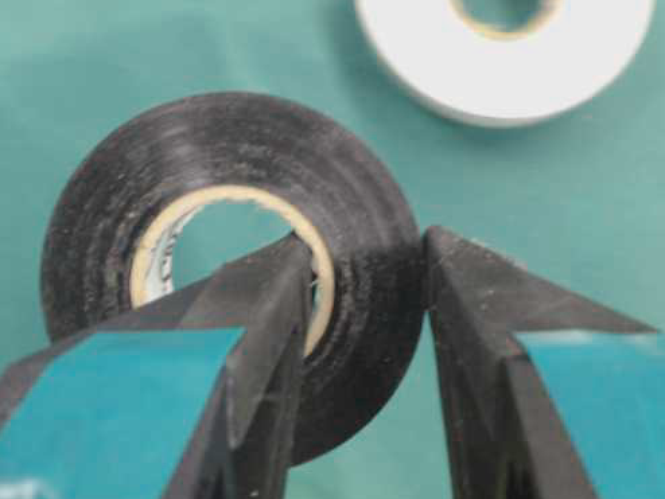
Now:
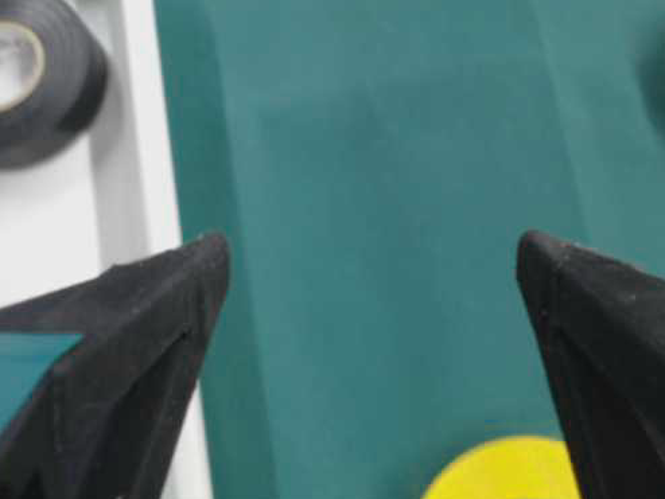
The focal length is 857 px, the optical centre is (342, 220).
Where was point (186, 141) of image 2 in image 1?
out of view
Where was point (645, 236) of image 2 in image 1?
hidden
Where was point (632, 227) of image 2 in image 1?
hidden
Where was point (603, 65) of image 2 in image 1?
[285, 20]
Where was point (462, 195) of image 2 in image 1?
hidden
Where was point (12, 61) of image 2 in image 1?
out of view
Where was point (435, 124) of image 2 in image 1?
[78, 112]
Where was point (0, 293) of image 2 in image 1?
out of view
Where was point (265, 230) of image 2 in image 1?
out of view
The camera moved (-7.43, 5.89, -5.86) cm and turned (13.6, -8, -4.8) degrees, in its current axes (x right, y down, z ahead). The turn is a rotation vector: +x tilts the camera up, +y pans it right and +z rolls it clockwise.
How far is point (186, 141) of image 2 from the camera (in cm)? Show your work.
Match in image 1: out of view, so can't triangulate
Depth ≈ 32.3 cm
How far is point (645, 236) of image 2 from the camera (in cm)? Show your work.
Match in image 1: hidden, so can't triangulate
Depth ≈ 29.3 cm
